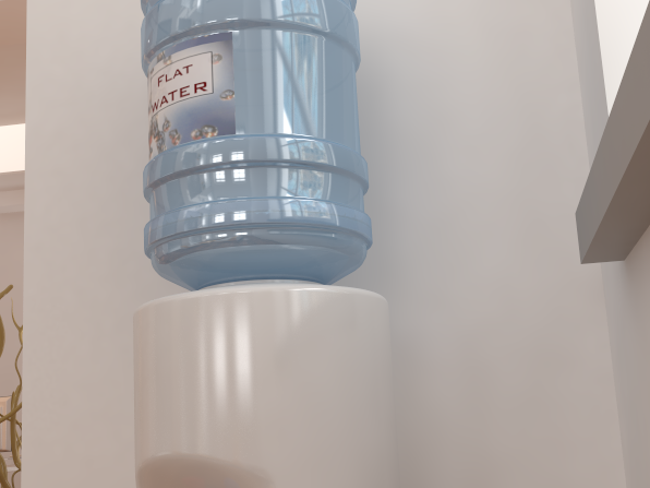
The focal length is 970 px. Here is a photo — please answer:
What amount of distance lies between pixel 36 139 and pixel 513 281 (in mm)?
1008

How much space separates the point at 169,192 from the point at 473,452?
2.35 ft

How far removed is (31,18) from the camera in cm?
206

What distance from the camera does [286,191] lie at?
145 cm

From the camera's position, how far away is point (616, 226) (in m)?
1.23

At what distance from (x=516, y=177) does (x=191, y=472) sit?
2.74 feet

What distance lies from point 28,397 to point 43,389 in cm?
3

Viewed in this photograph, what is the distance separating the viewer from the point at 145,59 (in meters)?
1.61

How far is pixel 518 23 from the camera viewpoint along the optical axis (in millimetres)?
1876

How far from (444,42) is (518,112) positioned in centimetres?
21

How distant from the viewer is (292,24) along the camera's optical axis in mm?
1509

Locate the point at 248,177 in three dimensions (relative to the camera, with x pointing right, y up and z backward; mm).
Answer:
(-115, 99, -1448)

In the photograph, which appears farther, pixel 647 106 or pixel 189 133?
pixel 189 133

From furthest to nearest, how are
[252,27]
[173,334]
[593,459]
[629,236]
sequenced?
[593,459]
[252,27]
[173,334]
[629,236]

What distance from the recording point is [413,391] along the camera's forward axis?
177 cm

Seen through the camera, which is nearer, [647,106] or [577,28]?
[647,106]

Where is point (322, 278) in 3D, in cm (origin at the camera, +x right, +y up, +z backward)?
(0, -6, -154)

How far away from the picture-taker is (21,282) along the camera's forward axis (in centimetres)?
890

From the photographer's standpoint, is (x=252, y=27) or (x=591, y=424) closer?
(x=252, y=27)

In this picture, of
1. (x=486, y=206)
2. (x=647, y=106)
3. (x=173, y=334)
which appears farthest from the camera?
(x=486, y=206)

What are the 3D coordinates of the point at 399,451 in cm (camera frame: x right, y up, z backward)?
(14, -38, -175)

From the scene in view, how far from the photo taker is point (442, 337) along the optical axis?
1.78 meters

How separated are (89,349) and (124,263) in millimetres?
180
